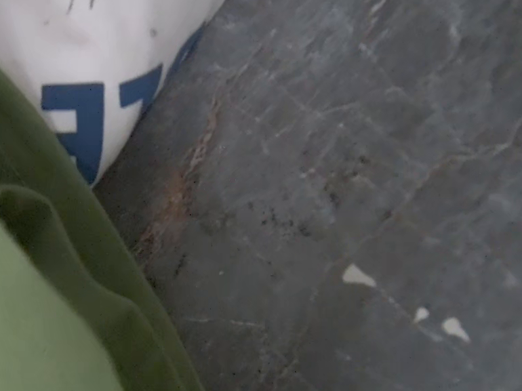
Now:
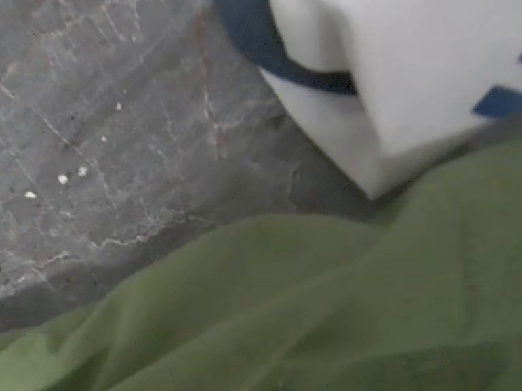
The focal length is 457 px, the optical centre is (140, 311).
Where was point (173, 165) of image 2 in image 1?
out of view
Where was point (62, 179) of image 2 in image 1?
out of view
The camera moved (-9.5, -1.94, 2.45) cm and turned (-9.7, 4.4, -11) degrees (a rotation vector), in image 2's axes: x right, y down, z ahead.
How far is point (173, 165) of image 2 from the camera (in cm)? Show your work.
Same point in image 1: out of view, so can't triangulate
Depth ≈ 14.1 cm
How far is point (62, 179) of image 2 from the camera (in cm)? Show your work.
Same point in image 1: out of view, so can't triangulate
Depth ≈ 15.4 cm
